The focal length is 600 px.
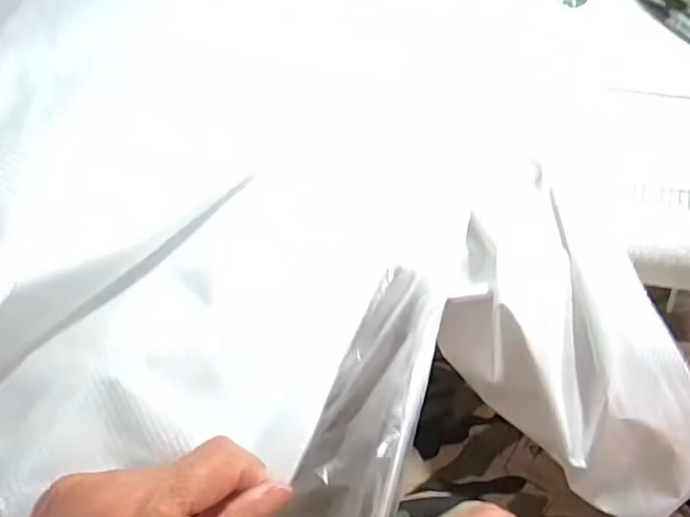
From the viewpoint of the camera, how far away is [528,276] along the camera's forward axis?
12.00 inches

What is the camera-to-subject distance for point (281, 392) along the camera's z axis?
0.264 meters

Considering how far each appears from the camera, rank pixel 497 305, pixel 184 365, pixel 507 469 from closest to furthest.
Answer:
pixel 184 365 → pixel 497 305 → pixel 507 469

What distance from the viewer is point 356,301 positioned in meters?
0.284

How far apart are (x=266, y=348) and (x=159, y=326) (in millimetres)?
46

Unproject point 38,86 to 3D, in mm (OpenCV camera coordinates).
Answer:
(-123, -67, 277)

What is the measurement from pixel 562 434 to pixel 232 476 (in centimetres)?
19.1

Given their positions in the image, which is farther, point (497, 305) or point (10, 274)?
point (497, 305)

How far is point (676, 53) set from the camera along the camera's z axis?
1.184 feet

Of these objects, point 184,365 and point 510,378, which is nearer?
point 184,365

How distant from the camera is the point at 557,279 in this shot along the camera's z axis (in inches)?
11.93

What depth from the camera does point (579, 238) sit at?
0.302 m

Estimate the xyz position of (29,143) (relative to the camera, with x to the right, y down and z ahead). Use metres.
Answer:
(-0.125, -0.043, 0.271)

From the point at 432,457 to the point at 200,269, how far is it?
248 mm

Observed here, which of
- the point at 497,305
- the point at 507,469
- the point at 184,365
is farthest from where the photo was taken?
the point at 507,469

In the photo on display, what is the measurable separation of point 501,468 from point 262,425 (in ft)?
0.765

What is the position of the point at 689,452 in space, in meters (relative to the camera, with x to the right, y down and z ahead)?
(0.190, 0.106, 0.296)

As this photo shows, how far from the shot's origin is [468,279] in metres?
0.341

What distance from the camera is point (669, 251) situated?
311 millimetres

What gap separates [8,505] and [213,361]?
0.093 m

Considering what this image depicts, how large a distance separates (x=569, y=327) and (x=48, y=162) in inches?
10.05

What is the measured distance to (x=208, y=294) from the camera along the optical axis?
280 mm
